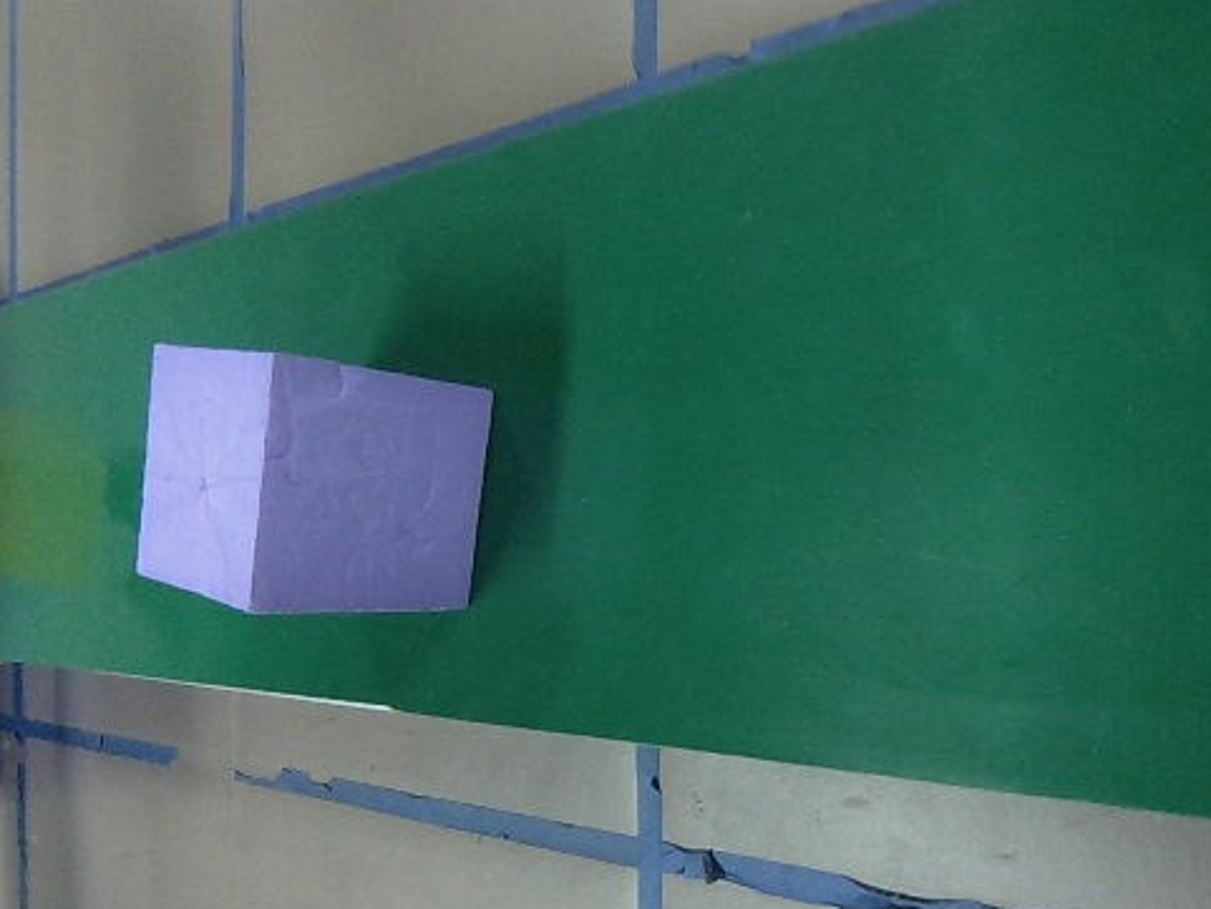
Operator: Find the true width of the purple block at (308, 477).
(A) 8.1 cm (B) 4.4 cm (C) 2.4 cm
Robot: A
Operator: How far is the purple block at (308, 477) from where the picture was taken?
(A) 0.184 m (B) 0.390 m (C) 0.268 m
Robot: C
